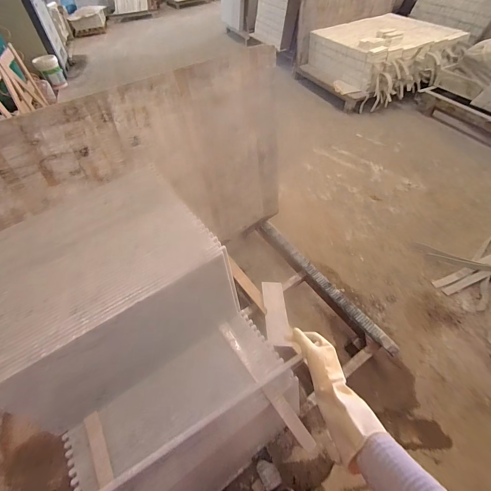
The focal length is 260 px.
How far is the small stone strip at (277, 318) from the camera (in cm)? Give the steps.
Endpoints: (273, 282), (280, 347)
Actual size ≈ 30.3 cm
Apparent size = √((280 − 273)² + (347 − 282)²) = 65 px
Distance from the camera = focal length × actual size ÷ apparent size = 260 × 30.3 ÷ 65 = 121.2 cm
